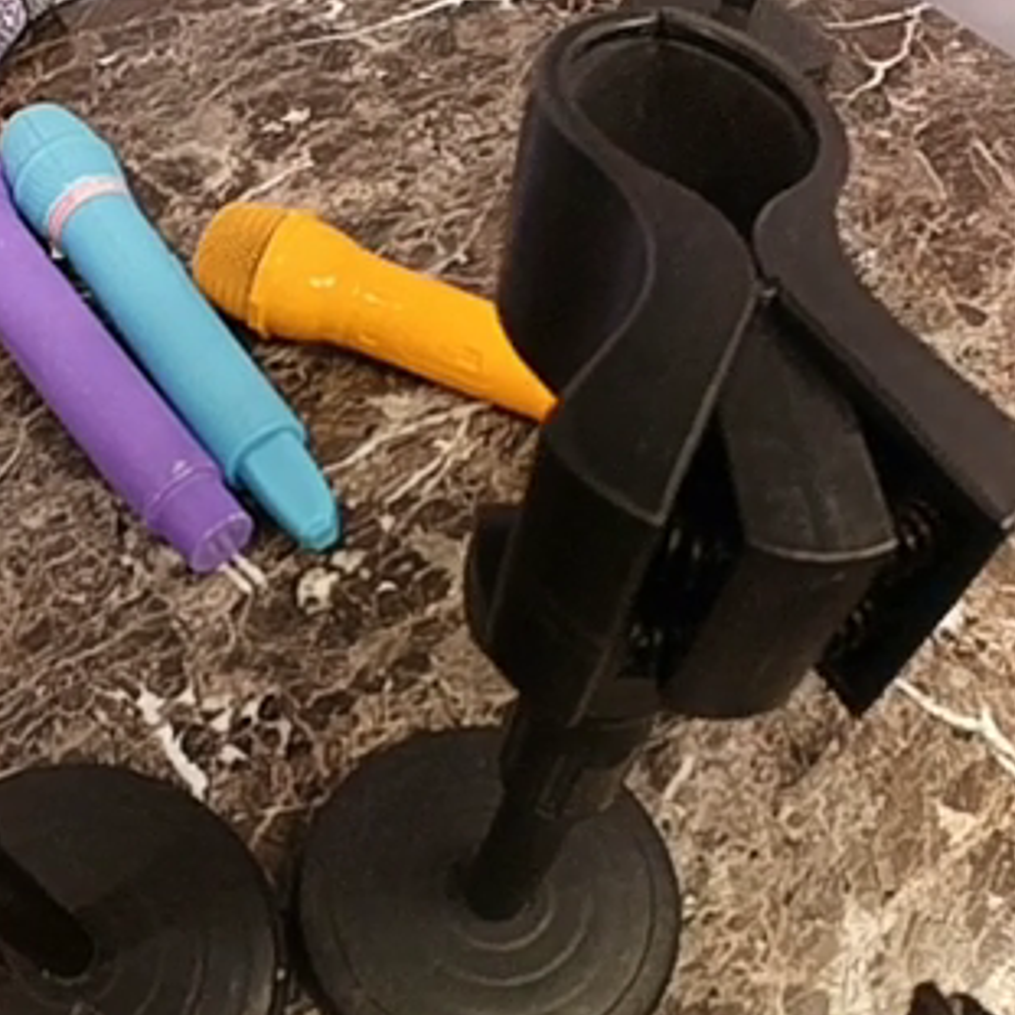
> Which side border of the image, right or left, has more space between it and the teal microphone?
right
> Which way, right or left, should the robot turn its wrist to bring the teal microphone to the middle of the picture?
left
